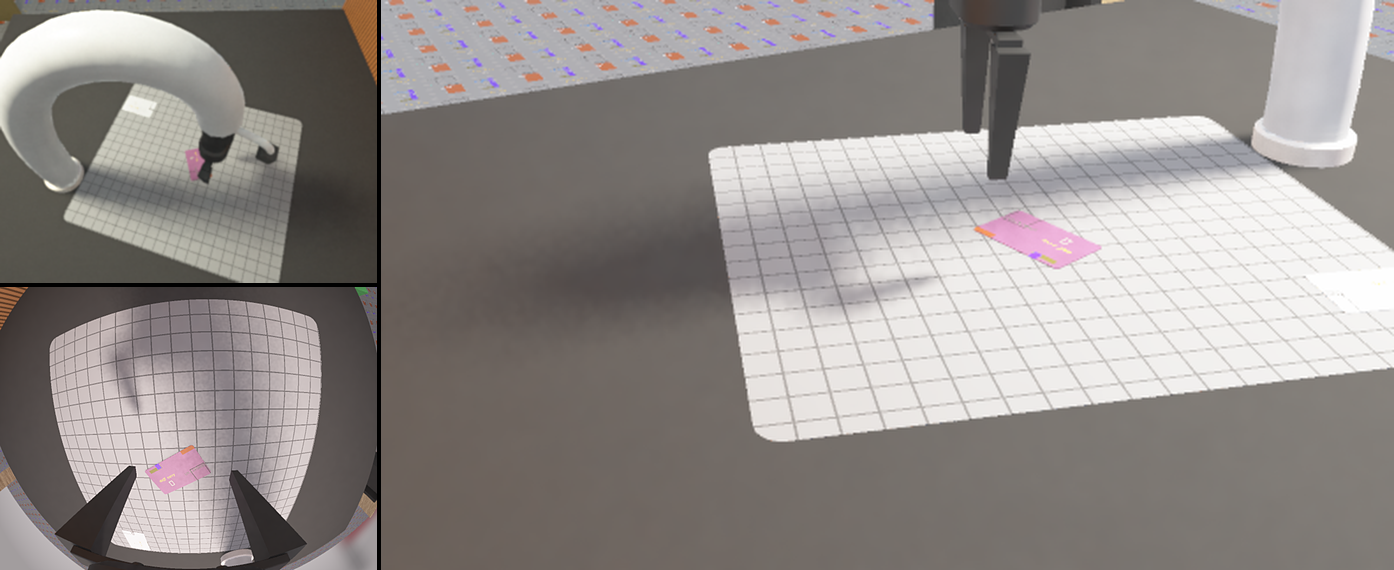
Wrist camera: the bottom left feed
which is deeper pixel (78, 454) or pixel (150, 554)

Pixel (150, 554).

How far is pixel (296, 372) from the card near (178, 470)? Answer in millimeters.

Approximately 223 mm.

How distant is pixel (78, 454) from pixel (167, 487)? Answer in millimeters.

Approximately 167 mm.

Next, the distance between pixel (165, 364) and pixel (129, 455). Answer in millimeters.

Approximately 138 mm.

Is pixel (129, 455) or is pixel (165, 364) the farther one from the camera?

Pixel (129, 455).

